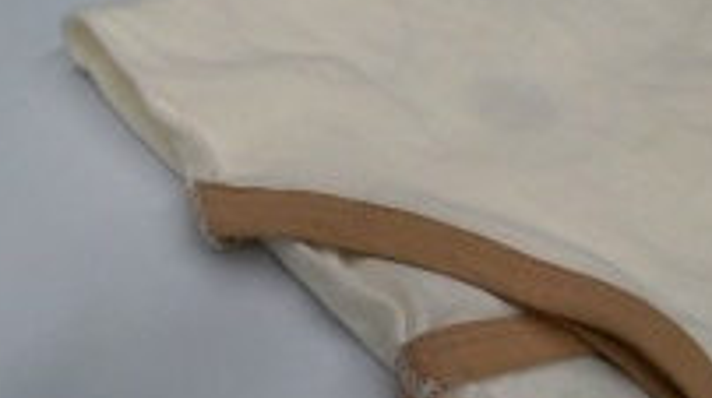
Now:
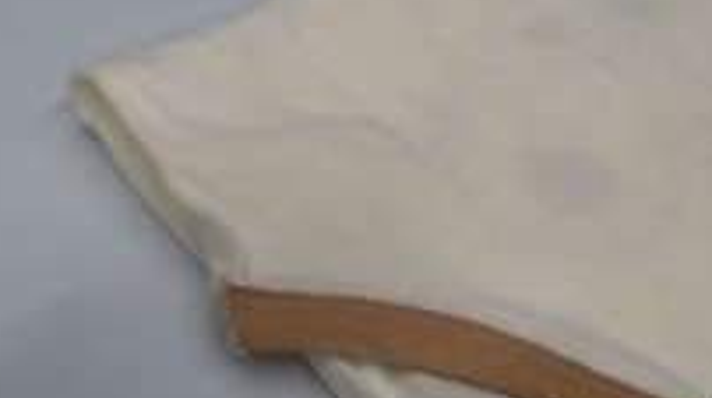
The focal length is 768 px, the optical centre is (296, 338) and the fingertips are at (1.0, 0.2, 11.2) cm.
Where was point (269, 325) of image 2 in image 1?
[235, 214]
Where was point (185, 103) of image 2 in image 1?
[163, 39]
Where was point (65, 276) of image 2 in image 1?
[56, 186]
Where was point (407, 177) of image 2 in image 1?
[363, 101]
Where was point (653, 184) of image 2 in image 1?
[592, 109]
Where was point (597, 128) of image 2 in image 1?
[540, 63]
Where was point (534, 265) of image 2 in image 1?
[478, 172]
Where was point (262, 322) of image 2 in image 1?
[229, 211]
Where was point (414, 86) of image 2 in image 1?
[371, 29]
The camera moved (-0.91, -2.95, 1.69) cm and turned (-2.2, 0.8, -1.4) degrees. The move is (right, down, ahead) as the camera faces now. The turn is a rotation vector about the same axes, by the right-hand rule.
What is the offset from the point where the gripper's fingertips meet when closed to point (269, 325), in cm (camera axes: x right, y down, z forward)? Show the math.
Match in image 1: (235, 214)
Lens distortion: small
Corrected for the turn = (235, 214) rotated by (2.2, -0.8, 1.4) degrees = (227, 182)
Shift in y = 182 - 325 = -143 px
Pixels from centre = 182 - 338 = -156 px
Depth = (focal length * move down - pixels from centre * move ahead) / shift = (768 * (-2.95) - (-156) * 1.69) / (-143) = (-2265.6 - (-263.64)) / (-143) = -2001.96 / (-143) = 14.0 cm
Right of the camera = (x - centre x) * depth / focal length = (269 - 296) * 14.0 / 768 = -0.5 cm
Down from the camera = (y - centre y) * depth / focal length = (325 - 338) * 14.0 / 768 = -0.2 cm
Offset = (right, down, depth) - fingertips = (-0.5, -0.2, 14.0) - (1.0, 0.2, 11.2) = (-1.5, -0.4, 2.8) cm
Would the fingertips close on that exact spot? no
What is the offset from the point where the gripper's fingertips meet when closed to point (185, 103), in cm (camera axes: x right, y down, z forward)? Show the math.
Match in image 1: (163, 39)
Lens distortion: small
Corrected for the turn = (163, 39) rotated by (2.2, -0.8, 1.4) degrees = (158, 0)
Shift in y = 0 - 103 = -103 px
Pixels from centre = 0 - 338 = -338 px
Depth = (focal length * move down - pixels from centre * move ahead) / shift = (768 * (-2.95) - (-338) * 1.69) / (-103) = (-2265.6 - (-571.22)) / (-103) = -1694.38 / (-103) = 16.5 cm
Right of the camera = (x - centre x) * depth / focal length = (185 - 296) * 16.5 / 768 = -2.4 cm
Down from the camera = (y - centre y) * depth / focal length = (103 - 338) * 16.5 / 768 = -5.0 cm
Offset = (right, down, depth) - fingertips = (-2.4, -5.0, 16.5) - (1.0, 0.2, 11.2) = (-3.4, -5.2, 5.3) cm
Would the fingertips close on that exact spot? no
